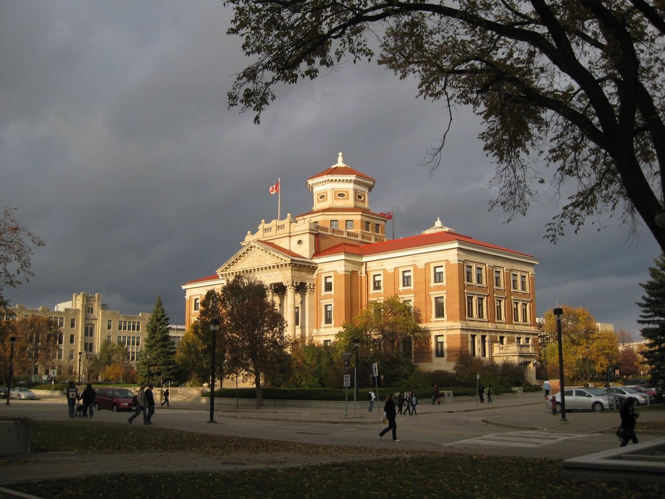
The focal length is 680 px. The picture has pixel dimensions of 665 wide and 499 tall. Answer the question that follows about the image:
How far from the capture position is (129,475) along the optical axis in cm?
1173

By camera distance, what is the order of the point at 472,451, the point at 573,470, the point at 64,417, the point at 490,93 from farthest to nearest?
the point at 64,417 → the point at 472,451 → the point at 490,93 → the point at 573,470

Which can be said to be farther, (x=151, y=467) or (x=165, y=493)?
(x=151, y=467)

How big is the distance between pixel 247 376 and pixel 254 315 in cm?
780

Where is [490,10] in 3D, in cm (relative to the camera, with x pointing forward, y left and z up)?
(1464, -341, 516)

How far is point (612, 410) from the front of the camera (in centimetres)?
4031

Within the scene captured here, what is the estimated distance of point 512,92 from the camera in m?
15.3

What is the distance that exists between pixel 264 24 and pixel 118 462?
31.7 ft

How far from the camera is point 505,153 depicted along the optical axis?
1634cm

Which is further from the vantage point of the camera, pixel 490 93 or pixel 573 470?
pixel 490 93

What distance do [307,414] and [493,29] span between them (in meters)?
33.5

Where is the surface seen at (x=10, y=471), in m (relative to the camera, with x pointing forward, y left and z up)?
(11.96, 5.69, -3.92)

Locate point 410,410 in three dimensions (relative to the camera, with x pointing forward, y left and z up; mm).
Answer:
(42281, -4881, -10038)

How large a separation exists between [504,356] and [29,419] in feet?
200

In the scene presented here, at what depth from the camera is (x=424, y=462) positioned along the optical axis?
1531 centimetres

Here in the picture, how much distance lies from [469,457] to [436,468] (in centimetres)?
305

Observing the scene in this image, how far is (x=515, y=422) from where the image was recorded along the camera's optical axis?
3222 cm

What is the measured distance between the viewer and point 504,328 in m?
75.2

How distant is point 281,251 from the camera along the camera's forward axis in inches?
3095

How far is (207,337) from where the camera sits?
5366 centimetres

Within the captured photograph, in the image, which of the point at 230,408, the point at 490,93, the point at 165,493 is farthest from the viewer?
the point at 230,408

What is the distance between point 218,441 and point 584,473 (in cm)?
1197
